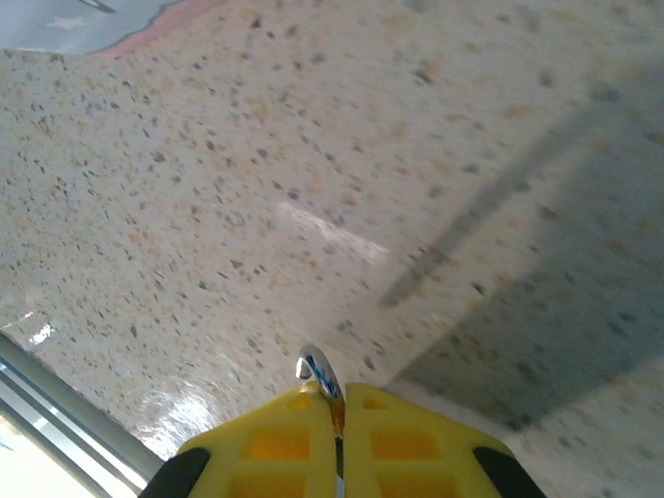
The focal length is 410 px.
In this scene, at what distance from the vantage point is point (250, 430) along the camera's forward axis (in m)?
0.070

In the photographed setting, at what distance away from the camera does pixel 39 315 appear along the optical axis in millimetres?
187

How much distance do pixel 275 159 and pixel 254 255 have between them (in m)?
0.028

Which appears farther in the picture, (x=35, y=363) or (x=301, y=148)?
(x=35, y=363)

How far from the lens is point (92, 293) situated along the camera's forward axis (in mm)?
158

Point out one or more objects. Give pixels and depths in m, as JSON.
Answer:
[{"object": "key", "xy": [317, 368], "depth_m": 0.088}, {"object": "tin box", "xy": [84, 21], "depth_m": 0.082}]

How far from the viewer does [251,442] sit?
0.069 metres

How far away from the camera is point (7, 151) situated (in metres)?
0.152

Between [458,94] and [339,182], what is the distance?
0.100 feet

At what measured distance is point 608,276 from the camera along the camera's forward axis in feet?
0.240

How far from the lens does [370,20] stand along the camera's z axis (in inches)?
3.03

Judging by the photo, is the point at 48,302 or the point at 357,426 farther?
the point at 48,302

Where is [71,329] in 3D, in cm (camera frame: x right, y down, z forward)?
(-11.6, 3.4, 17.7)

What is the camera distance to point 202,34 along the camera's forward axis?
9.5 centimetres

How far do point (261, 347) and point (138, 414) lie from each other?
92mm

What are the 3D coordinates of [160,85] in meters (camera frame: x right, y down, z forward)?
(-0.046, -0.044, 0.107)

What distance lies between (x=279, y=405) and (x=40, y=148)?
5.12 inches
